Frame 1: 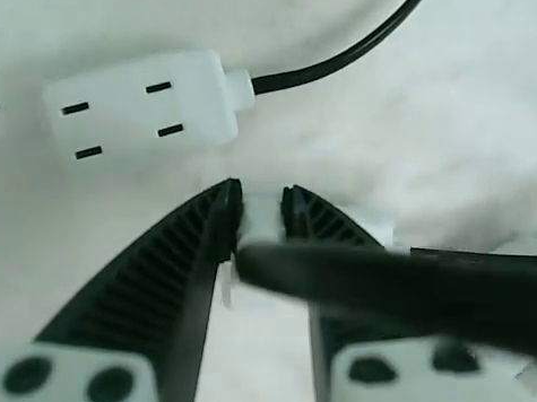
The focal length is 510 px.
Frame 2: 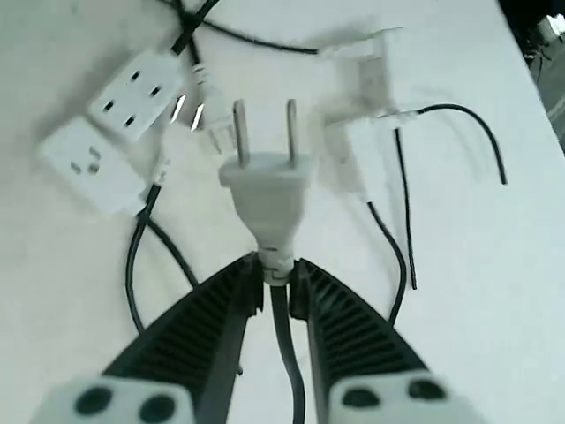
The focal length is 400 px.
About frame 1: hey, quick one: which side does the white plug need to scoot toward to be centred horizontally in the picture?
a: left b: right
b
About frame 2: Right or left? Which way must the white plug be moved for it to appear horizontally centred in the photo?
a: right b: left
a
